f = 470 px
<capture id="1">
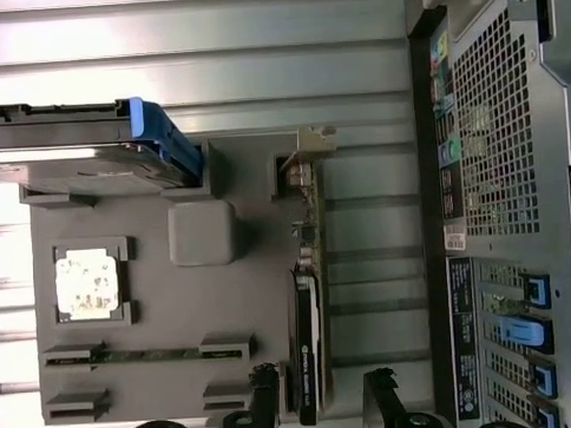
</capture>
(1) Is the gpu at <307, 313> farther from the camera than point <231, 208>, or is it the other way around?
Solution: the gpu at <307, 313>
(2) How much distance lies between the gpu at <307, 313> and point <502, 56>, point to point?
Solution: about 0.172 m
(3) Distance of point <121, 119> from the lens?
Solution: about 0.201 m
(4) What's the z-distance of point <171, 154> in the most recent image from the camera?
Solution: about 0.237 m
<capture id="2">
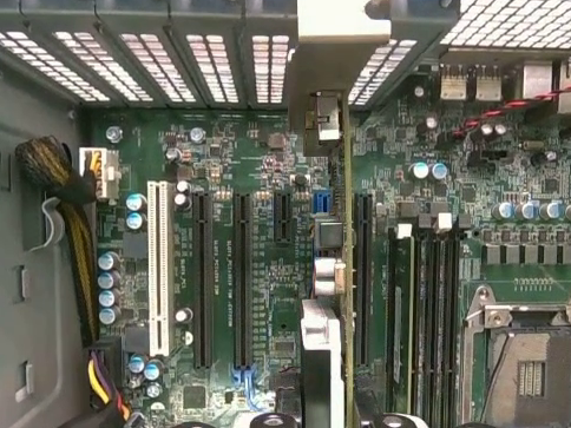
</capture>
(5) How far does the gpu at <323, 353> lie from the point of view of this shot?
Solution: about 0.128 m
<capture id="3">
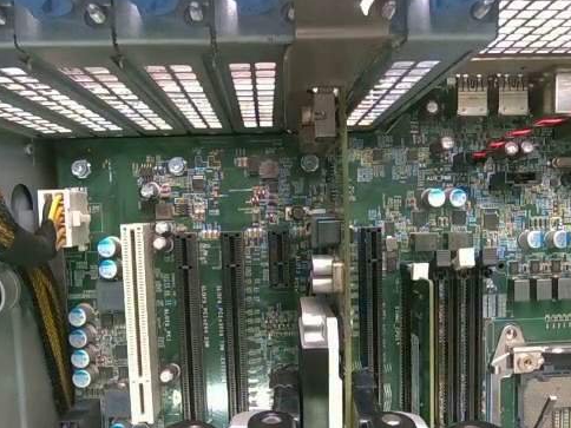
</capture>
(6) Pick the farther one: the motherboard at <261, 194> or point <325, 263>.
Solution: the motherboard at <261, 194>
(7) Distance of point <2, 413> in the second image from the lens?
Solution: about 0.165 m
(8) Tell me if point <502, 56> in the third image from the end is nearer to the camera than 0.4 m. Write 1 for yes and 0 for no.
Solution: 1
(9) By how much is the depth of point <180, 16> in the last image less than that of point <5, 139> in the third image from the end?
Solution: 0.101 m
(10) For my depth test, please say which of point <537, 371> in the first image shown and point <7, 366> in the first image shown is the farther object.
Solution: point <7, 366> in the first image shown
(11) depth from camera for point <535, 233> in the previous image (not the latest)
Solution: about 0.247 m
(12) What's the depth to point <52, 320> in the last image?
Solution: about 0.194 m
